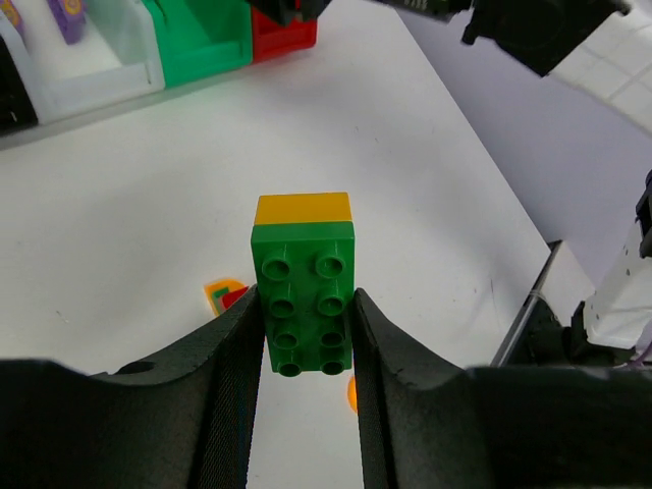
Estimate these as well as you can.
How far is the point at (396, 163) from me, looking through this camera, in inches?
Around 24.1 in
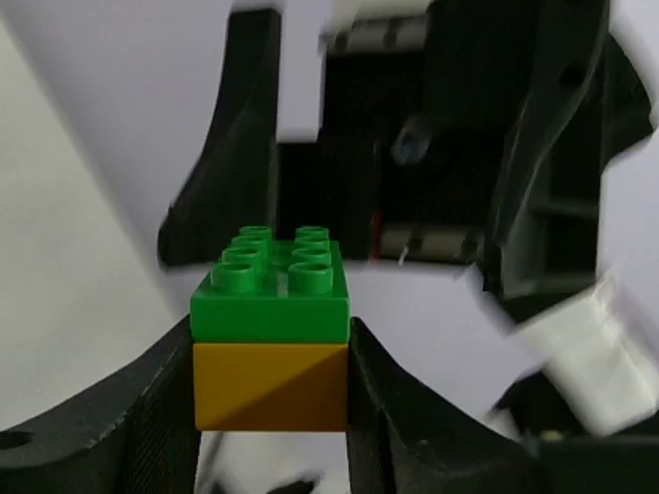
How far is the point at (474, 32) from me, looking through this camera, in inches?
Around 8.4 in
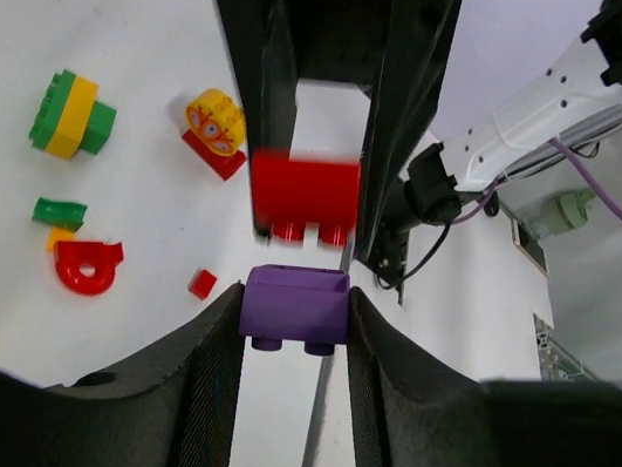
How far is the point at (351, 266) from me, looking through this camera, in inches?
Around 22.8 in
